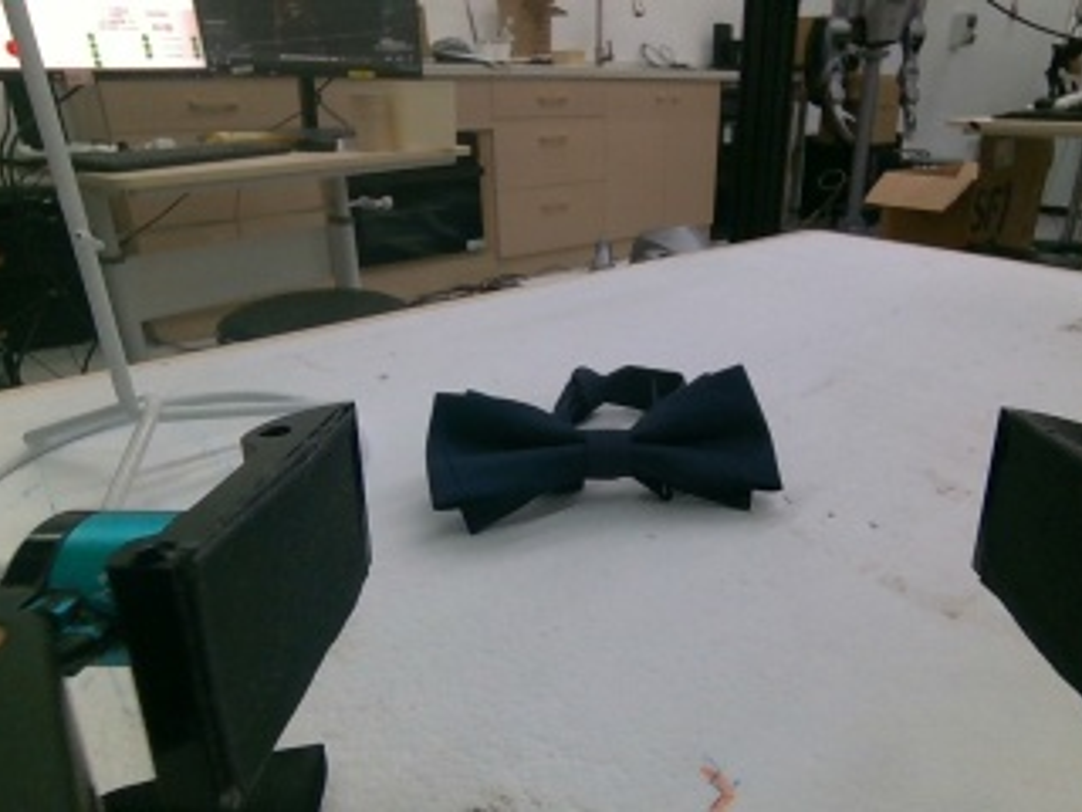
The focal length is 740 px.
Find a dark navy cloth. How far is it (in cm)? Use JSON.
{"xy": [512, 451], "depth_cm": 24.8}
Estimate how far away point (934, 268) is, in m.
0.59
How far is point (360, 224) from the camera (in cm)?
266.8
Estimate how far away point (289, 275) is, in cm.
191.0
